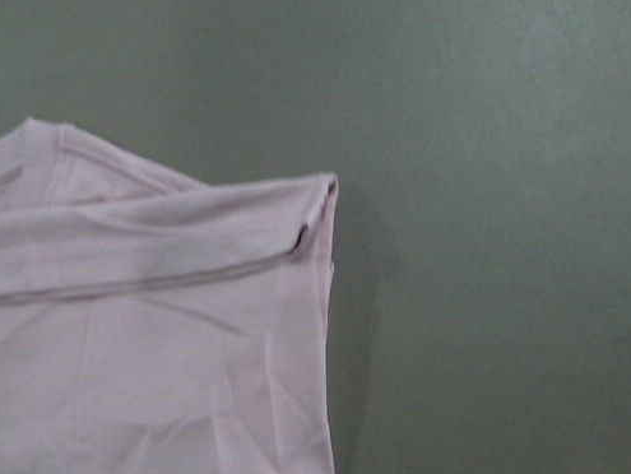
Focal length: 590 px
[request] Tell me how far into the scene the spot at pixel (601, 258) sits, measured from the camera. Reply in plain English.
[reply] I'd say 23.2 cm.
[request] Camera distance of the spot at pixel (23, 122)? Reply in plain English.
[reply] 29.5 cm or so.
[request] what is distance of the spot at pixel (272, 235) to the camera
Reply in plain English.
[reply] Roughly 25.8 cm.
[request] In terms of distance from the camera, does the spot at pixel (49, 282) exceed the spot at pixel (482, 349)?
[reply] Yes
[request] Is the spot at pixel (8, 144) out past 12 cm from the camera?
[reply] Yes
[request] Under 60 cm from the camera, the spot at pixel (297, 196)?
[reply] Yes
[request] From the spot at pixel (272, 235), how far is the spot at pixel (601, 258)? Reply in plain English.
[reply] I get 13.6 cm.
[request] How far is it from the spot at pixel (297, 196) over to the spot at pixel (49, 282)? Reply in plain English.
[reply] Looks like 12.0 cm.
